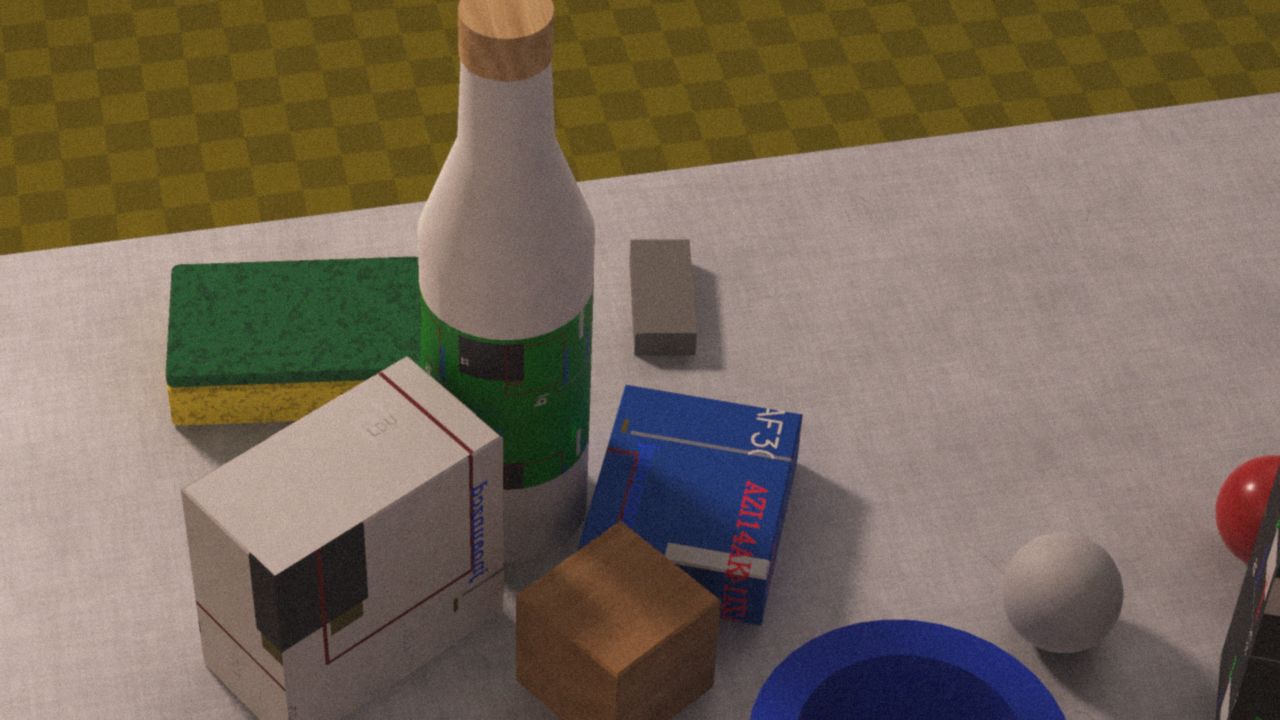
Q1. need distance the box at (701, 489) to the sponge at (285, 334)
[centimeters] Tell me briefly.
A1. They're about 17.5 cm apart.

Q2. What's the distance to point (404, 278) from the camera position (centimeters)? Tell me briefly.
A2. Roughly 102.2 cm.

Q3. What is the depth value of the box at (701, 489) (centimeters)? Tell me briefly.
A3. I'd estimate 95.0 cm.

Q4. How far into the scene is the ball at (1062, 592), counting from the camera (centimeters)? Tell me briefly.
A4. Approximately 90.8 cm.

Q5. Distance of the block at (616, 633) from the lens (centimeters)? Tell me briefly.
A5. Looks like 87.3 cm.

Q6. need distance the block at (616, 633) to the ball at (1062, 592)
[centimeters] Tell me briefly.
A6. Looks like 15.9 cm.

